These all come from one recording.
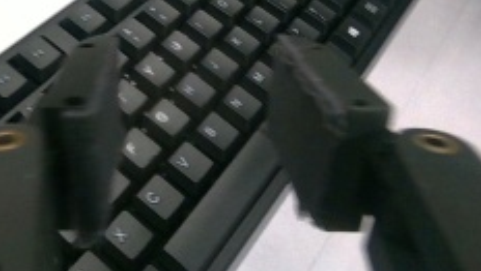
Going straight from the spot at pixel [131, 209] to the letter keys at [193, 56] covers 3.0 inches.
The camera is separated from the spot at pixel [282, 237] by 7.6 inches.
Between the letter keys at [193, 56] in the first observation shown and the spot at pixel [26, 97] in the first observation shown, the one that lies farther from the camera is the letter keys at [193, 56] in the first observation shown.
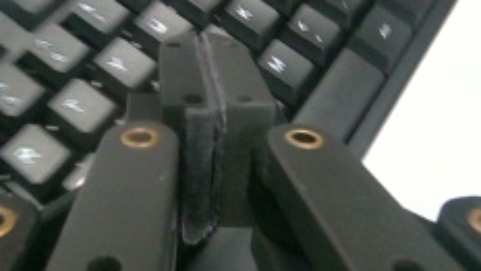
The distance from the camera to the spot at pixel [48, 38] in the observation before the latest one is 7.3 inches.
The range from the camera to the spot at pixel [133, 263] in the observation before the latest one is 6.1 inches.
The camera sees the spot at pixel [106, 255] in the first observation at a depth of 6.0 inches.
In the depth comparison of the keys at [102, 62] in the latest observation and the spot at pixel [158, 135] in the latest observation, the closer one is the spot at pixel [158, 135] in the latest observation.
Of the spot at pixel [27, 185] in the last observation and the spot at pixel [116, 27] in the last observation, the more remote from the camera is the spot at pixel [116, 27] in the last observation.
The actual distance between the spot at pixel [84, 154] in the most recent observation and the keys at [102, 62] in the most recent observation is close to 1.1 inches.
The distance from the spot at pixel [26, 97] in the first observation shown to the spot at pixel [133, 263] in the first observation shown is 3.1 inches.
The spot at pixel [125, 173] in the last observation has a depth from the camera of 2.7 inches.
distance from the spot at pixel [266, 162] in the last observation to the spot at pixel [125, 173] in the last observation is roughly 1.0 inches
